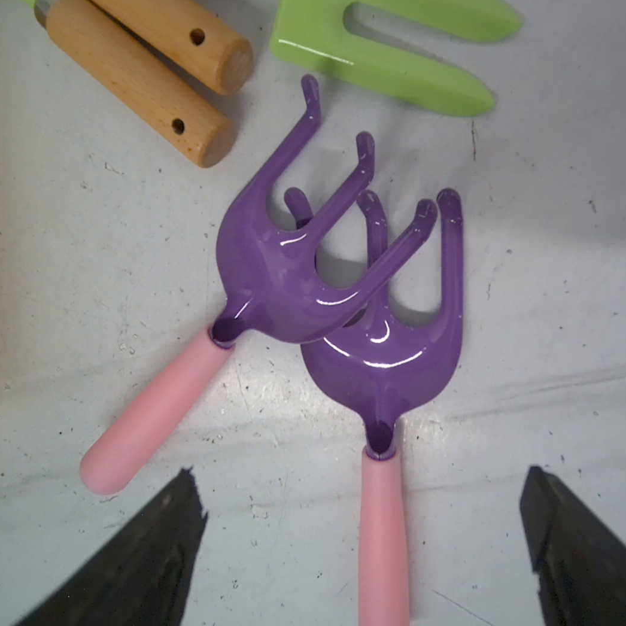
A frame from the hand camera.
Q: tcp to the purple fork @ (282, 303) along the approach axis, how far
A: About 8.3cm.
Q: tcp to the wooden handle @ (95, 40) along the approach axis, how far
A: About 11.5cm.
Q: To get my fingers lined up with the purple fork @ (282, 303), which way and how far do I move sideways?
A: Should be 3.6cm to the left.
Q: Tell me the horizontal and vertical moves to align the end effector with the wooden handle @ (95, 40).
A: Jog 10.8cm to the left and 9.1cm up.
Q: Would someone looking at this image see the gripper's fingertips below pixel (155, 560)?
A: No.
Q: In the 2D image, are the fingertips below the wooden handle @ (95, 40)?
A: Yes.
